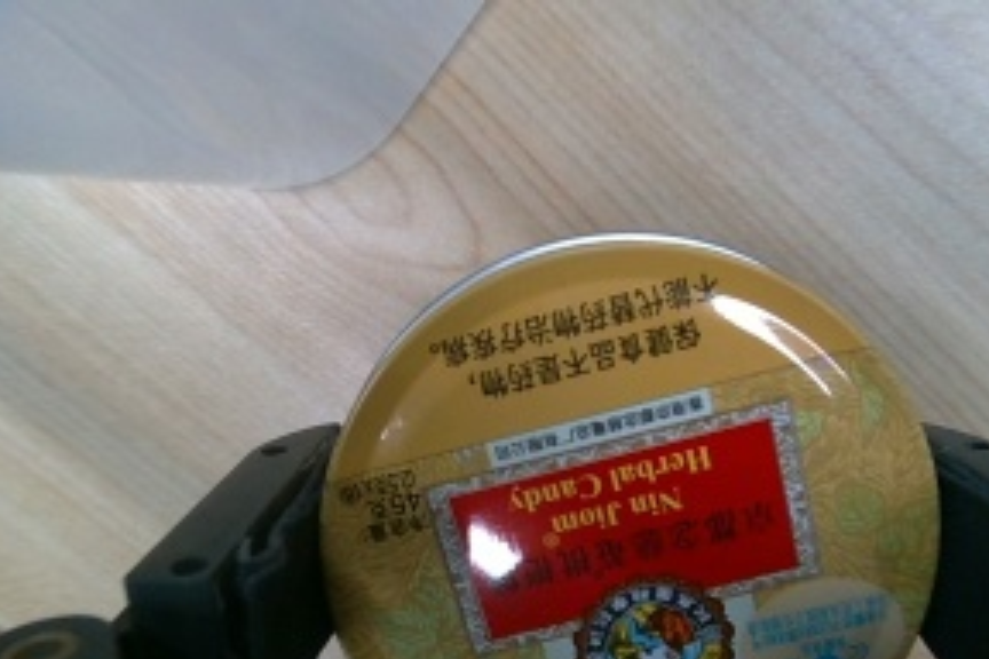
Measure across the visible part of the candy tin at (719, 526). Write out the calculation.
Physical size ≈ 6.5 cm
Opposite edges: (324, 526), (935, 526)
Size in the image = 935 - 324 = 611 px
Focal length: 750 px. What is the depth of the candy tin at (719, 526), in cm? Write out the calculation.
Distance from the camera = focal length * physical size / size in the image = 750 * 6.5 / 611 = 8.0 cm
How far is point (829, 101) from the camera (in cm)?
11.6
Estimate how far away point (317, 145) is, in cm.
12.2
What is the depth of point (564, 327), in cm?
7.4
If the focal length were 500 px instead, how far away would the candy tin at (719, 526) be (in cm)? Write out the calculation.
Distance from the camera = focal length * physical size / size in the image = 500 * 6.5 / 611 = 5.3 cm
